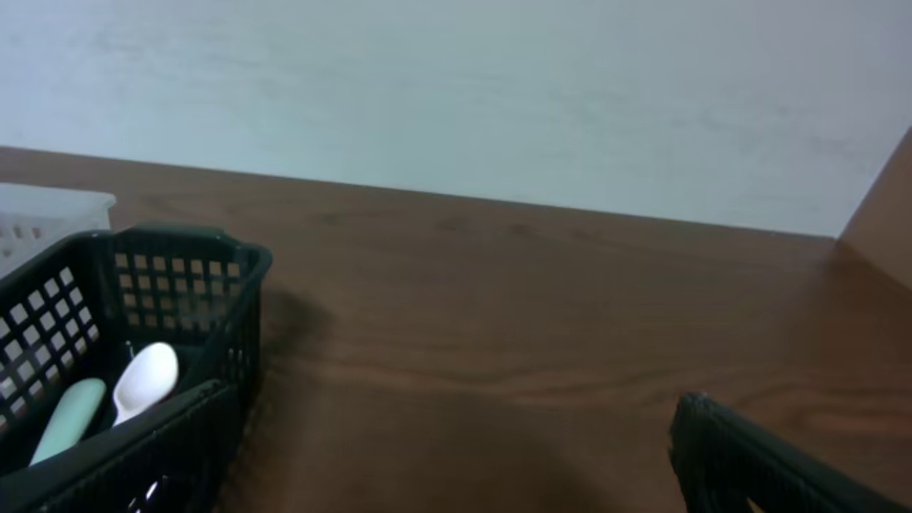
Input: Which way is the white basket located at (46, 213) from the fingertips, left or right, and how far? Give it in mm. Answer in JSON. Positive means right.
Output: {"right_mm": -281}
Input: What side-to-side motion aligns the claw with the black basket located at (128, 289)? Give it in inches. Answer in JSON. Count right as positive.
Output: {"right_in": -8.6}
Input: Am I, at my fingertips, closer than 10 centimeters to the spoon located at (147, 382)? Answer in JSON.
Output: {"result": false}
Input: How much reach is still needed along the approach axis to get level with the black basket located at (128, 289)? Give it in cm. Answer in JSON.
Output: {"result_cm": 19.6}
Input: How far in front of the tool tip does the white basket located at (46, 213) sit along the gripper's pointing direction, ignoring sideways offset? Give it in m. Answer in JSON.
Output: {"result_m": 0.225}
